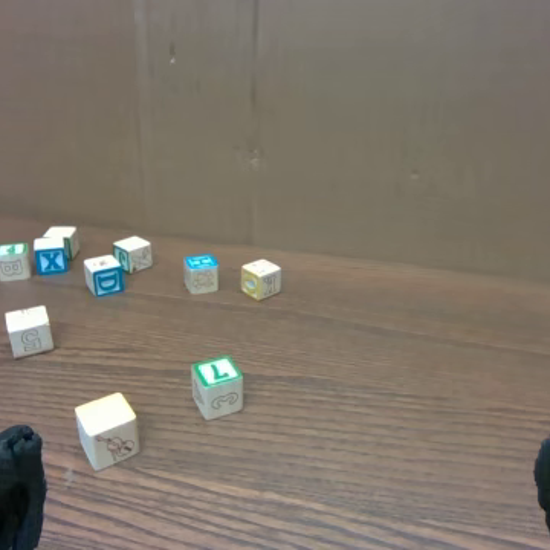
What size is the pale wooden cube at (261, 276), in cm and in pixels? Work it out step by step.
Actual span ≈ 4.2 cm
Opposite edges: (261, 260), (261, 300)
Span in pixels = 300 − 260 = 40 px
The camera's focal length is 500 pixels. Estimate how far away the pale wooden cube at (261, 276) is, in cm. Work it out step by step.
Depth = focal length × actual span ÷ span in pixels = 500 × 4.2 ÷ 40 = 52.5 cm
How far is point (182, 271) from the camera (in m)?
0.57
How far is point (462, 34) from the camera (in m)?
0.51
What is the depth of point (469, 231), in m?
0.59
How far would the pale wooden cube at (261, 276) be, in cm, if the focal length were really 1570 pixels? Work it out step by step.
Depth = focal length × actual span ÷ span in pixels = 1570 × 4.2 ÷ 40 = 164.8 cm
